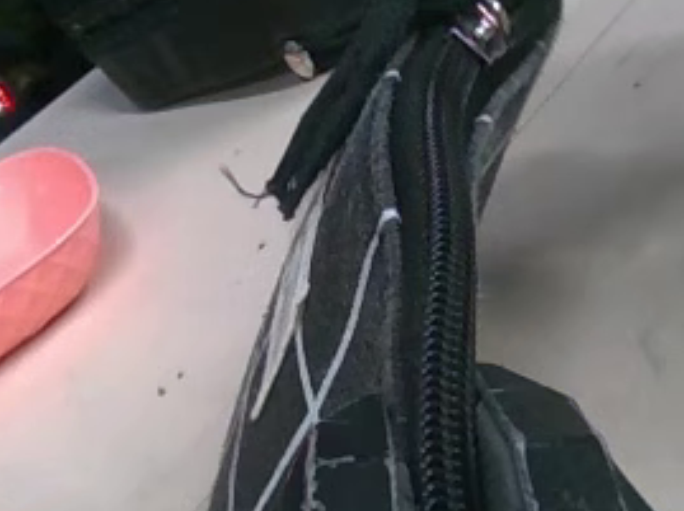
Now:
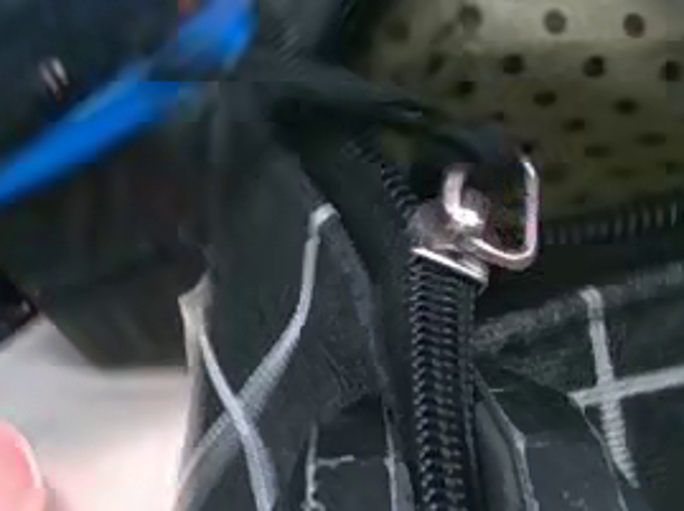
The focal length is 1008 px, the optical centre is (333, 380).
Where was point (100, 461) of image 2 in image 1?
[150, 183]
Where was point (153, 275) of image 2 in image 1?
out of view
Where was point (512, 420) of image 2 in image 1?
on the gripper
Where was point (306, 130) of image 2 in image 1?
moved
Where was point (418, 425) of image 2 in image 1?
on the gripper
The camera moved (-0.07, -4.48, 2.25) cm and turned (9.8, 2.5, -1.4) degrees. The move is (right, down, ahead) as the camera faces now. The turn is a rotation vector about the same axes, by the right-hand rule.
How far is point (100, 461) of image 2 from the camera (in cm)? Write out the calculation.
In image 1: (150, 183)
Lens distortion: small
With the camera's turn undone = (150, 183) rotated by (-9.8, -2.5, 1.4) degrees = (111, 352)
Parallax in y = 352 - 461 = -109 px
Pixels from centre = 352 - 380 = -28 px
Depth = (focal length * move down - pixels from centre * move ahead) / parallax = (1008 * (-4.48) - (-28) * 2.25) / (-109) = (-4515.84 - (-63)) / (-109) = -4452.84 / (-109) = 40.9 cm
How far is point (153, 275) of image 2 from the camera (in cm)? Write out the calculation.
In image 1: out of view, so can't triangulate
Depth: about 39.6 cm
